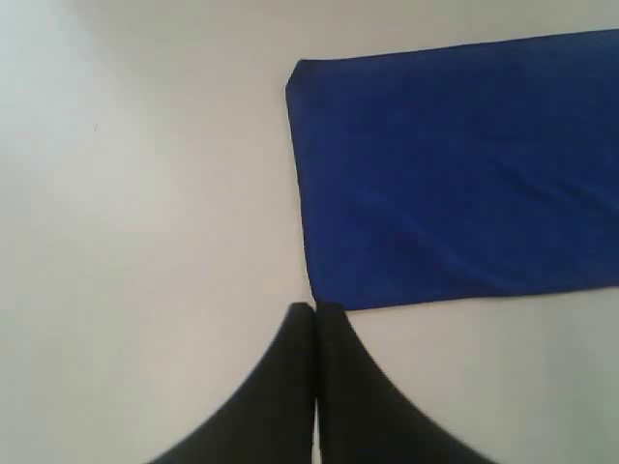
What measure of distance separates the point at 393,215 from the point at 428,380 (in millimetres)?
147

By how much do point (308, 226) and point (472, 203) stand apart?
157 mm

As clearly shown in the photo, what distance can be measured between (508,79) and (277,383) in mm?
515

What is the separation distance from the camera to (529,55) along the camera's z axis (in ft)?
1.734

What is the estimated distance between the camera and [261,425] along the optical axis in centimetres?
6.8

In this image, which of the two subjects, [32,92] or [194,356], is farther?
[32,92]

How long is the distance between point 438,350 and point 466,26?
0.382 meters

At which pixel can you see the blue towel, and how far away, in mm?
(454, 175), 466 mm

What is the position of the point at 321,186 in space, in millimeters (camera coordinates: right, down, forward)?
(14, -24, 473)

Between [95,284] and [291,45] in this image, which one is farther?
[291,45]

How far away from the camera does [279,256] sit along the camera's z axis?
0.447 metres

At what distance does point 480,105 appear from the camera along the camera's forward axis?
0.499 metres

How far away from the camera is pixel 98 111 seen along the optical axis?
547mm

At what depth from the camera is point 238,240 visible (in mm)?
457

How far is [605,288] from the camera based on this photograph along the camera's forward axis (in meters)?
0.412

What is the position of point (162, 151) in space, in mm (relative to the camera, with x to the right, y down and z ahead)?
(-157, -64, 515)

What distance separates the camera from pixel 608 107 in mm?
485
